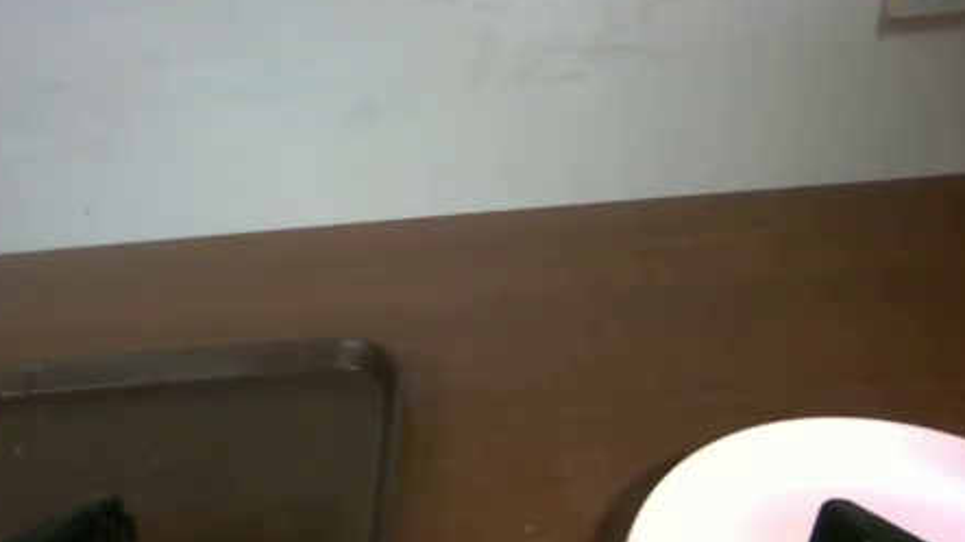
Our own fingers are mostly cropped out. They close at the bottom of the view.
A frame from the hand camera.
- TCP lateral offset to the brown tray @ [238, 438]: 0.13 m left
- range to the brown tray @ [238, 438]: 0.39 m
